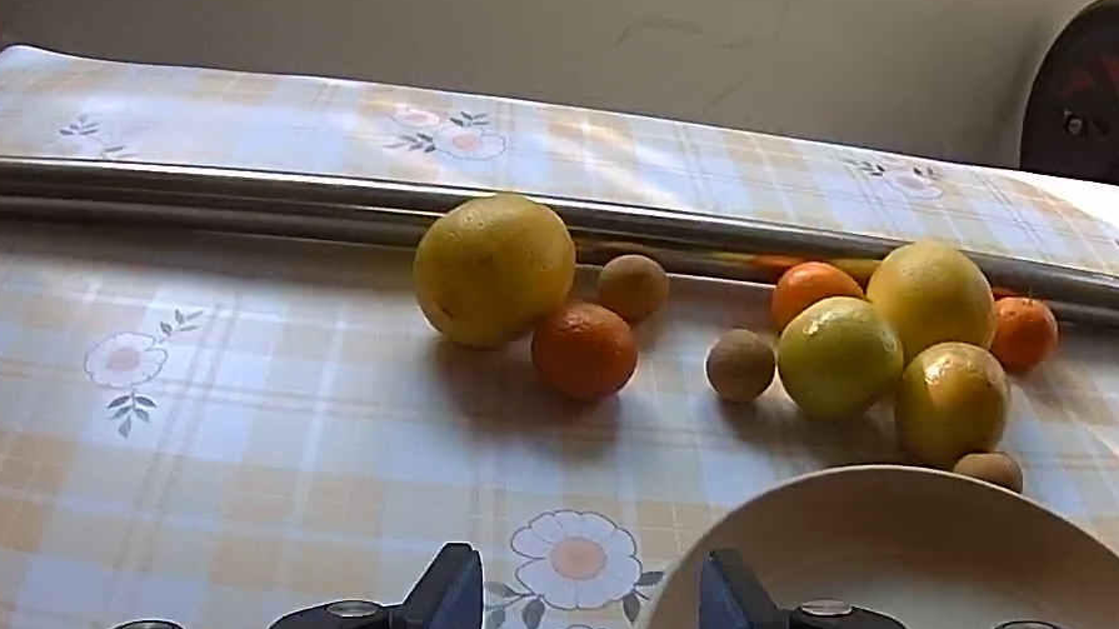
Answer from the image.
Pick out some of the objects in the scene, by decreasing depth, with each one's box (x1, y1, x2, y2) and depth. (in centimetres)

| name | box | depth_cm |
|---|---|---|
| orange fruit | [990, 296, 1059, 374] | 39.4 |
| orange fruit | [770, 261, 864, 331] | 37.6 |
| orange fruit | [531, 303, 638, 403] | 32.6 |
| large yellow pomelo | [414, 194, 575, 349] | 32.4 |

